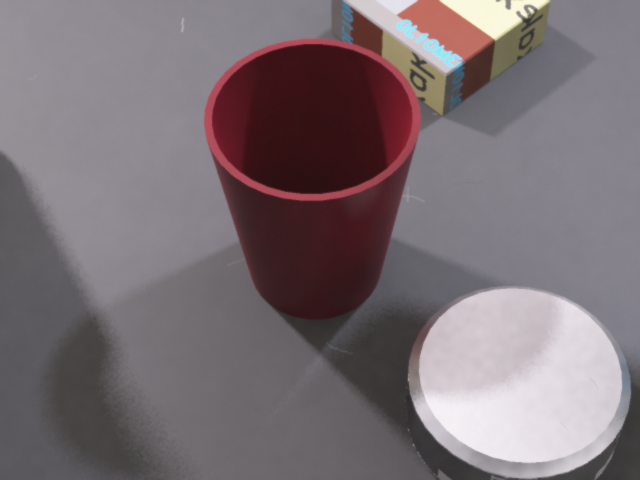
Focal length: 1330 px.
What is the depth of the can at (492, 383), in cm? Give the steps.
Real size ≈ 8.4 cm
Edge pixels: (407, 383), (629, 383)
Size in the image = 629 − 407 = 222 px
Depth = focal length × real size ÷ size in the image = 1330 × 8.4 ÷ 222 = 50.3 cm
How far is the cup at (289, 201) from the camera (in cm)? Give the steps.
Real size ≈ 11.4 cm
Edge pixels: (264, 298), (333, 40)
Size in the image = √((333 − 264)² + (298 − 40)²) = 267 px
Depth = focal length × real size ÷ size in the image = 1330 × 11.4 ÷ 267 = 56.8 cm
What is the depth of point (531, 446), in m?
0.488
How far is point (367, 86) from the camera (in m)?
0.532
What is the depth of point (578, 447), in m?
0.488
